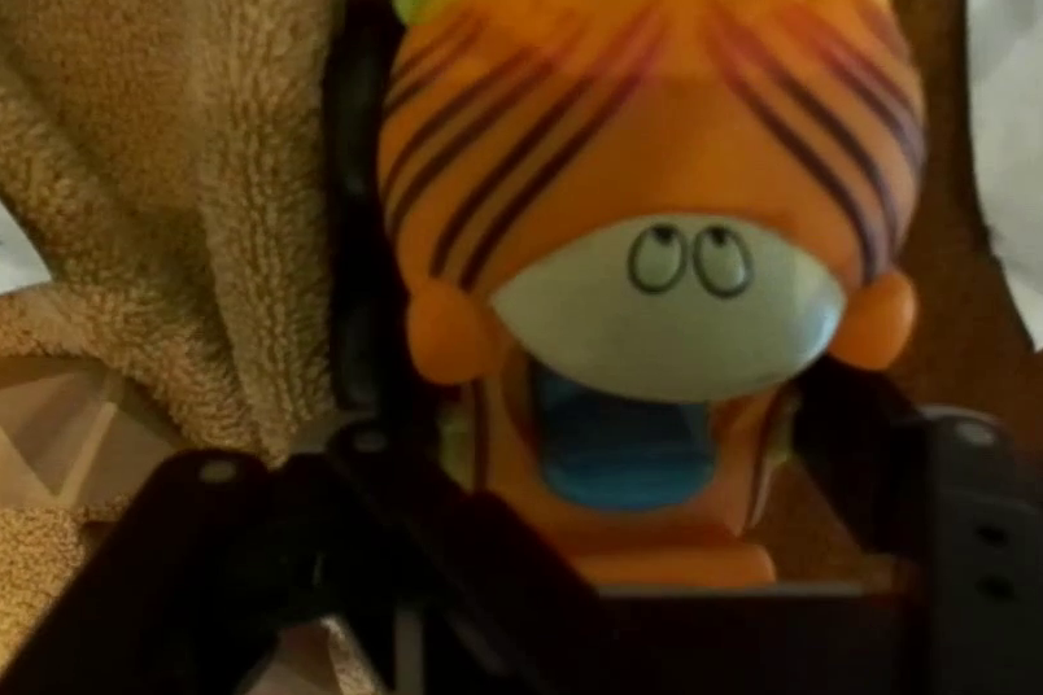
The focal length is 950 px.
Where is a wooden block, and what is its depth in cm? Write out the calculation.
Position in the image: (33, 433)
Edge pixels: (16, 358), (16, 506)
Size in the image = 506 - 358 = 148 px
True size ~ 2.7 cm
Distance from the camera = focal length * true size / size in the image = 950 * 2.7 / 148 = 17.3 cm
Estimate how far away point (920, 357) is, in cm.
20.2
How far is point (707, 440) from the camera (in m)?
0.134
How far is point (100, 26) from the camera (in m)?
0.160
